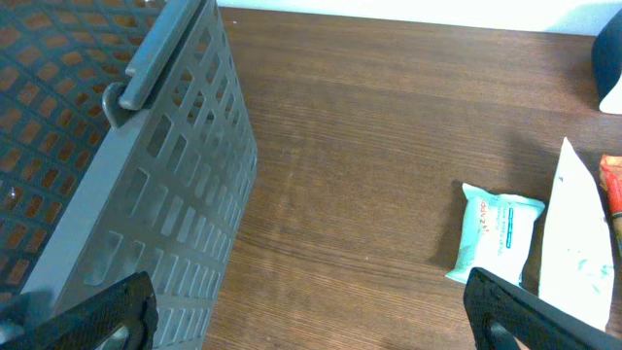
hey which is further back, the point at [194, 156] or the point at [354, 114]
(a) the point at [354, 114]
(b) the point at [194, 156]
a
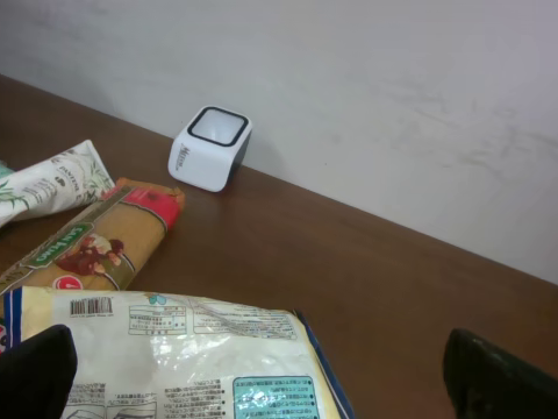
hey which is further back, the point at [542, 327] or the point at [115, 312]
(a) the point at [542, 327]
(b) the point at [115, 312]
a
